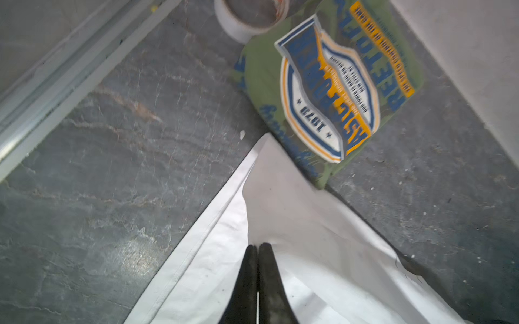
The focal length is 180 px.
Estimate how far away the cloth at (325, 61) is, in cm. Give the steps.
Real size ≈ 16.9 cm
Edges: (293, 15), (375, 132)
Size in pixels = √((375 − 293)² + (132 − 15)²) = 143 px
Distance = focal length × real size ÷ size in pixels = 180 × 16.9 ÷ 143 = 21.3 cm
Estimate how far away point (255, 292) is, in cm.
6.7
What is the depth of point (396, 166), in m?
0.292
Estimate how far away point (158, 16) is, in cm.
21.1
